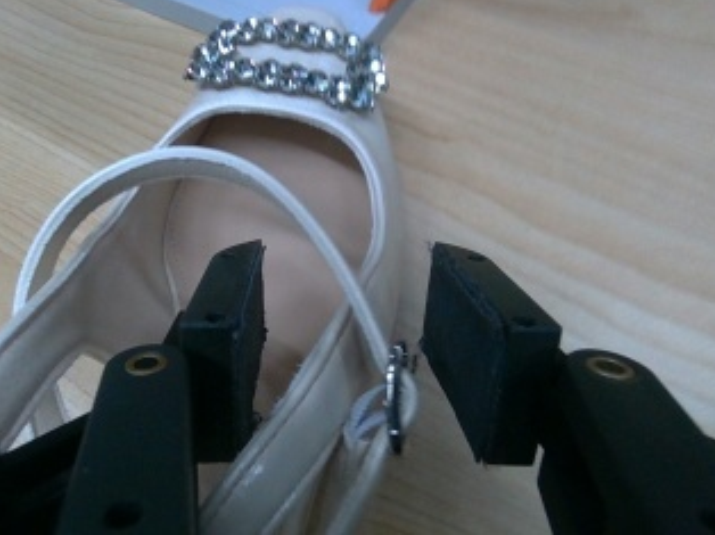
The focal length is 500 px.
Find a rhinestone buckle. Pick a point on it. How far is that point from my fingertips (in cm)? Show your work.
Where the fingertips would meet: pixel (336, 290), depth ≈ 11.2 cm
Rhinestone buckle: pixel (219, 69), depth ≈ 13.8 cm
Forward = object depth − fingertip depth = 13.8 − 11.2 = 2.6 cm
Right of the fingertips ≈ -3.1 cm
Down from the fingertips ≈ -6.0 cm
Distance = √(forward² + right² + down²) = √(2.6² + (-3.1)² + (-6.0)²) = 7.2 cm
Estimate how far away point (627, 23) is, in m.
0.200
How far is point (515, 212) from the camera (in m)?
0.167
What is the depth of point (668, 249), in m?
0.157
